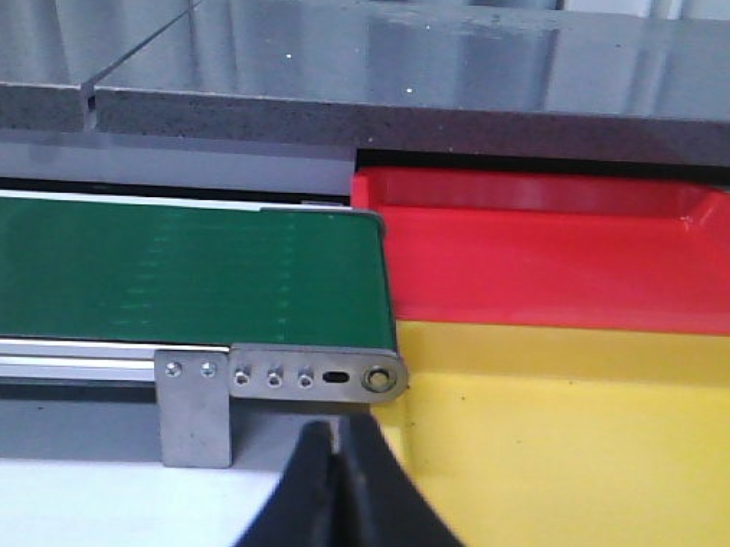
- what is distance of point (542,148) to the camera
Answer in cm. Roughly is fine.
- It's about 61 centimeters away.
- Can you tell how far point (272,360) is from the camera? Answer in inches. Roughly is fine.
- I'd say 12 inches.
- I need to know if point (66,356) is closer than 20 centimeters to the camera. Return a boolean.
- False
